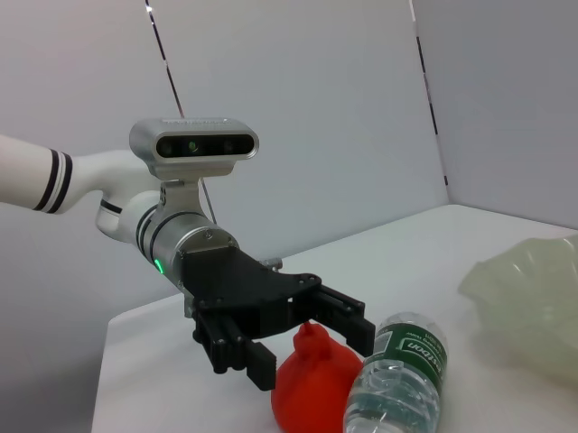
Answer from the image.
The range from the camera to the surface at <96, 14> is 30.8 inches.
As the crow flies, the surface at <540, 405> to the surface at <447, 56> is 23.5 inches.
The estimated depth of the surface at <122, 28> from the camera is 31.3 inches.
